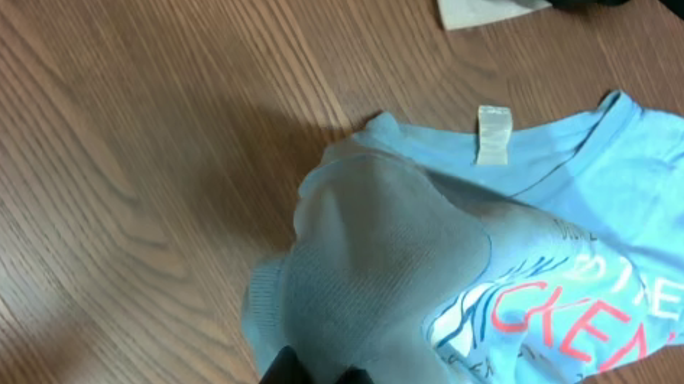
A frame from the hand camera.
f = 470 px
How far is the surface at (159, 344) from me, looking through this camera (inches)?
About 13.6 in.

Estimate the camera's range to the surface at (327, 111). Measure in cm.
I'd estimate 35.3 cm.

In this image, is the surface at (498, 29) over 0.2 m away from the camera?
yep

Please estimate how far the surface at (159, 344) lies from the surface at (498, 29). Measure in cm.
Approximately 35.4 cm.

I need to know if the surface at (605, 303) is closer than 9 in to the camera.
nope

